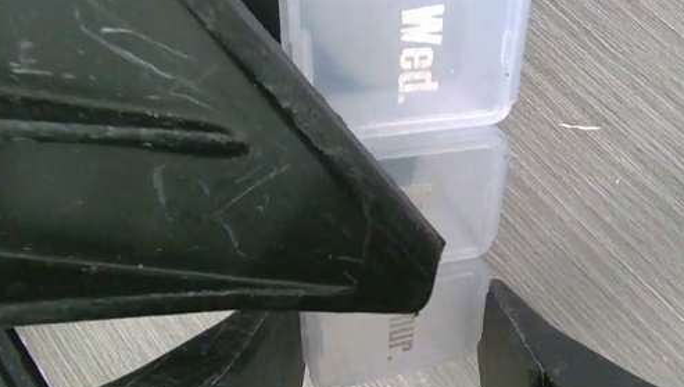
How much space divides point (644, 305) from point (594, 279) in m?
0.03

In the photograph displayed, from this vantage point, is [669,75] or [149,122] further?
[669,75]

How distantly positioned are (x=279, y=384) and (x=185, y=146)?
5.4cm

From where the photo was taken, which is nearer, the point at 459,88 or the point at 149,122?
the point at 149,122

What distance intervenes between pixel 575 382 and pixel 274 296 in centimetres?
4.4

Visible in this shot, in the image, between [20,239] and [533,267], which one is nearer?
[20,239]

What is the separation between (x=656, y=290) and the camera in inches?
13.14

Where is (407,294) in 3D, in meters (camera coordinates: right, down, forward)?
(0.010, 0.015, 0.090)

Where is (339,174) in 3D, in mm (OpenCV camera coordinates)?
(0, -3, 82)

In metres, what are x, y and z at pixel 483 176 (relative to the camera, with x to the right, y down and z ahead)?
(0.027, -0.003, 0.113)

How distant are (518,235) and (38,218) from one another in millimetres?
319

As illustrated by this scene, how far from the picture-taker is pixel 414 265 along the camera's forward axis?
8.8 centimetres

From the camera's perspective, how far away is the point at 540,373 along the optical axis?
0.270ft

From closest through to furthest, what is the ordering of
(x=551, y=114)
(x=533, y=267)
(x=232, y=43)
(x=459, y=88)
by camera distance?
(x=232, y=43), (x=459, y=88), (x=533, y=267), (x=551, y=114)

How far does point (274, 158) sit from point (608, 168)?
0.33 metres

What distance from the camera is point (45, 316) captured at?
0.08 m

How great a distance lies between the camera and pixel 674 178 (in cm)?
34.9

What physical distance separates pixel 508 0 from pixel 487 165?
0.03 m

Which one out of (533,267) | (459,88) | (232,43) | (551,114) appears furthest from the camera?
(551,114)

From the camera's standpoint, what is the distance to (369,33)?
9.4 cm

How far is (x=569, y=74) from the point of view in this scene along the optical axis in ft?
1.26

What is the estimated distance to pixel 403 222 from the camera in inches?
3.38

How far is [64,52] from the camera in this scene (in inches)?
2.96
